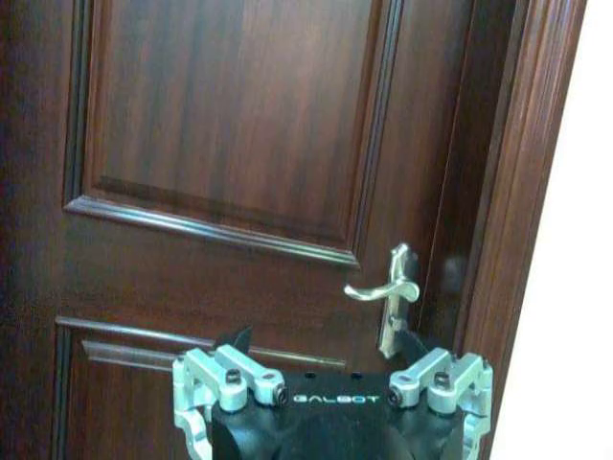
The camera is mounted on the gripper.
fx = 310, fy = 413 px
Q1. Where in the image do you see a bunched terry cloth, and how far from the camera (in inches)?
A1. No bunched terry cloth visible.

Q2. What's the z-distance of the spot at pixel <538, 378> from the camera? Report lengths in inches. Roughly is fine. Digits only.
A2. 18

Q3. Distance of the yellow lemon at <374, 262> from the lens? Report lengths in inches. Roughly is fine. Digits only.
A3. Not found.

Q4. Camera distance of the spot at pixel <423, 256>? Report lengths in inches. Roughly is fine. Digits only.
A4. 20

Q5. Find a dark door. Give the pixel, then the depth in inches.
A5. <240, 144>, 18 in

